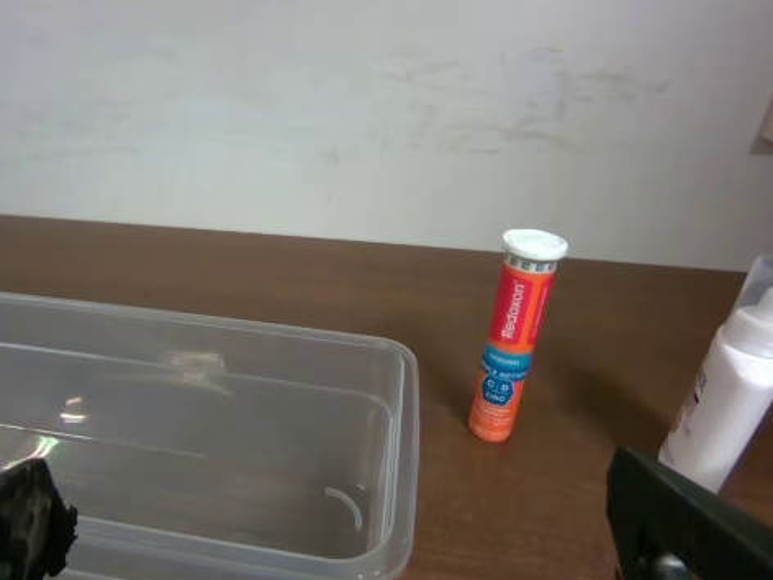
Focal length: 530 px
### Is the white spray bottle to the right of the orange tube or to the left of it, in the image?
Right

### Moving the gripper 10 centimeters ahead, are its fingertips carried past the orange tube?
No

